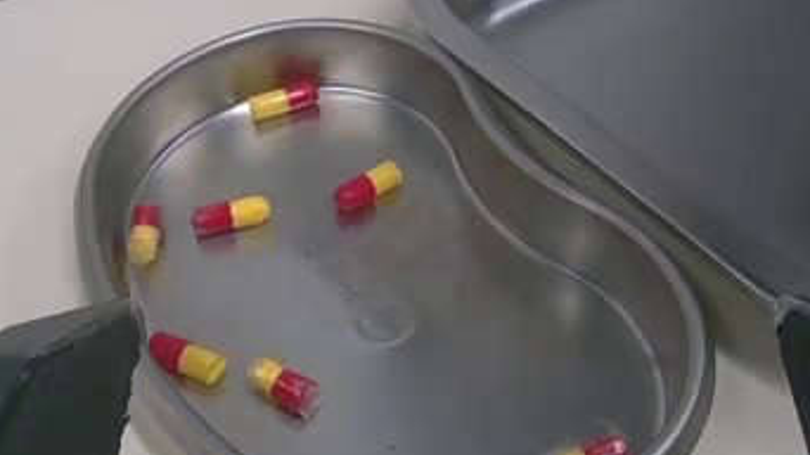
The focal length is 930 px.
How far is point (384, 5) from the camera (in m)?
0.32
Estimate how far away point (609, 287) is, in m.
0.22
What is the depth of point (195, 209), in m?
0.25
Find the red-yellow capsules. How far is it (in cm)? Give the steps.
Position in the image: (230, 219)
Endpoints: (192, 224), (268, 209)
Apparent span = √((268 − 192)² + (224 − 209)²) = 77 px
Physical span ≈ 2.1 cm
Depth = focal length × physical span ÷ apparent span = 930 × 2.1 ÷ 77 = 25.4 cm
